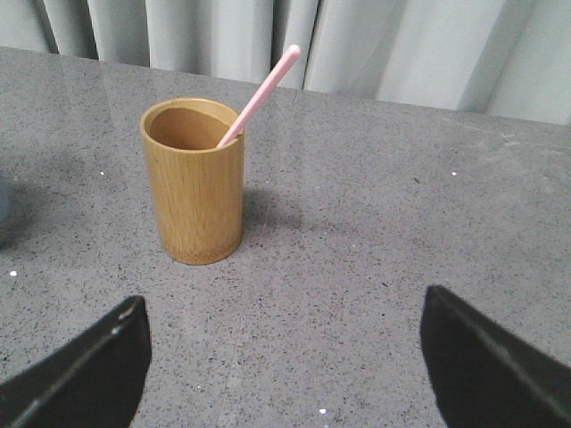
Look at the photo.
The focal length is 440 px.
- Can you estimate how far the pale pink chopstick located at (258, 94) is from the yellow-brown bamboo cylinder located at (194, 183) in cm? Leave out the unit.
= 8.5
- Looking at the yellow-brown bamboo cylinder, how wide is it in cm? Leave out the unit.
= 7.5
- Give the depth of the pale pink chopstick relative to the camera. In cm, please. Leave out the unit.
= 30.4
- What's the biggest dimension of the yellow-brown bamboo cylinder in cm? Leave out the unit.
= 14.6
